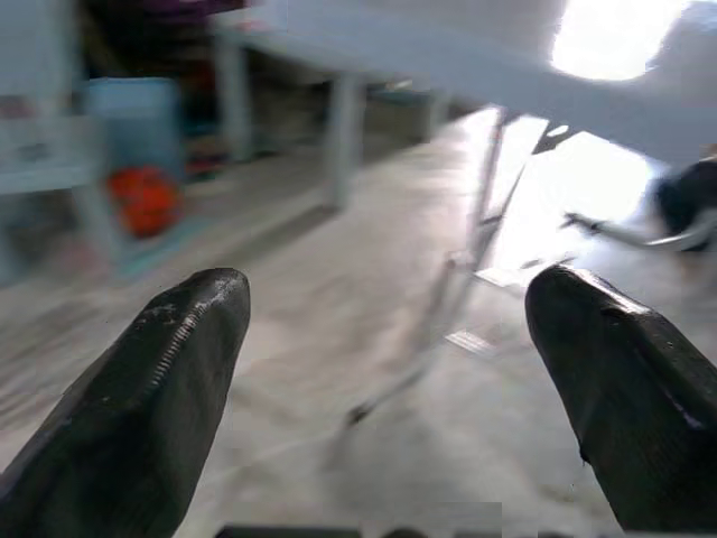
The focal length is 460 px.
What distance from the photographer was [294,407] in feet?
3.01

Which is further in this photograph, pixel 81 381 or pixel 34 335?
pixel 34 335

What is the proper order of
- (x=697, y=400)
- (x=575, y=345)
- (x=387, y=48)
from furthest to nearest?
(x=387, y=48) → (x=575, y=345) → (x=697, y=400)

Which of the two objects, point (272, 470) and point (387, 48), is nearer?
point (387, 48)

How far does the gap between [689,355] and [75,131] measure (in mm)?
1113

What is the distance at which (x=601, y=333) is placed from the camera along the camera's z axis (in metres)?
0.08

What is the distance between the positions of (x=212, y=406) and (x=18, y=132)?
1.07 m

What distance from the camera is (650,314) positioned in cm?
7.4

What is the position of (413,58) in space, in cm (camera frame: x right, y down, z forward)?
(4.1, -16.2, 35.1)

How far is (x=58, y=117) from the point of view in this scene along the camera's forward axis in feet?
2.91

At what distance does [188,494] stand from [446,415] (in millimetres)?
922

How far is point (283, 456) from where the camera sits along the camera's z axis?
85.3 centimetres

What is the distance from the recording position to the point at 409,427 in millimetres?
909

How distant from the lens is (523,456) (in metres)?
0.89

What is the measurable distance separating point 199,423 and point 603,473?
2.68 inches

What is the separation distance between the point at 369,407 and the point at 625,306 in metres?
0.90

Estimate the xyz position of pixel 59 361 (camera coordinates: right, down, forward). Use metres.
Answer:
(-0.614, 0.188, 0.929)

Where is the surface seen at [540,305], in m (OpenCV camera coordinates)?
(0.039, 0.008, 0.099)

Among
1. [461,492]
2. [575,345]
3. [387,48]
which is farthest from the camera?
[461,492]

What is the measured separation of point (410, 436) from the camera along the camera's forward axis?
89.6 centimetres

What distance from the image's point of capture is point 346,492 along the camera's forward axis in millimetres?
821

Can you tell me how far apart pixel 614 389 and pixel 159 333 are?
2.79 inches

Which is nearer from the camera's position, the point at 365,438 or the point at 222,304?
the point at 222,304
